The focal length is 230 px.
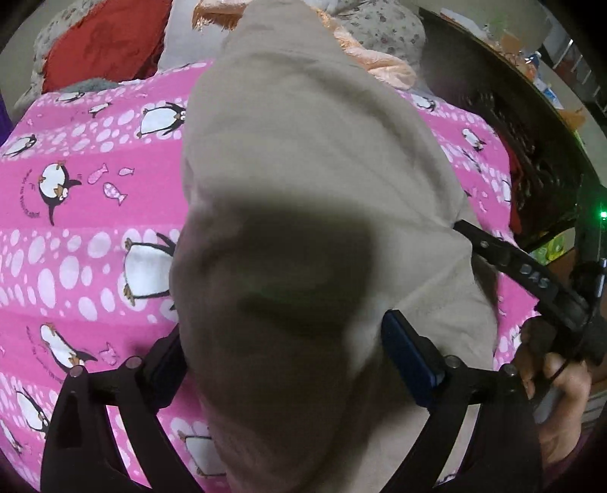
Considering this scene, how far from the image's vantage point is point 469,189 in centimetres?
21.0

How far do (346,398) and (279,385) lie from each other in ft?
0.113

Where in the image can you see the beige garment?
(303, 182)

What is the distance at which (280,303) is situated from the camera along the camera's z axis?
0.091 meters

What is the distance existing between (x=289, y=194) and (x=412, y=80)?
0.457 m

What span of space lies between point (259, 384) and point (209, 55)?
0.527 meters

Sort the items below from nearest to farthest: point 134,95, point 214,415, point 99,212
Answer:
point 214,415
point 99,212
point 134,95

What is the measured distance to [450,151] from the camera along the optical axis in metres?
0.217

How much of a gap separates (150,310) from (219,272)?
4.8cm

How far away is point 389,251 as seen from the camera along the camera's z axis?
104mm

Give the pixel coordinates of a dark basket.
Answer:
(504, 125)

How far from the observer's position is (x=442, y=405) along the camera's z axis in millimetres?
45

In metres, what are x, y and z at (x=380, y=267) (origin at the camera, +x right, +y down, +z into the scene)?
(0.041, 0.009, 0.102)

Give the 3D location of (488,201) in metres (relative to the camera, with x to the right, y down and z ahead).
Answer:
(0.258, -0.061, 0.222)

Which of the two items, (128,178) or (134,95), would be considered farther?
(134,95)

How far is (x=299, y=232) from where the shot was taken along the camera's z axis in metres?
0.097

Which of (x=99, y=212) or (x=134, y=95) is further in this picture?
(x=134, y=95)

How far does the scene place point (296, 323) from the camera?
91 millimetres

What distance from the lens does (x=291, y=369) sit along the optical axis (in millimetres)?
87
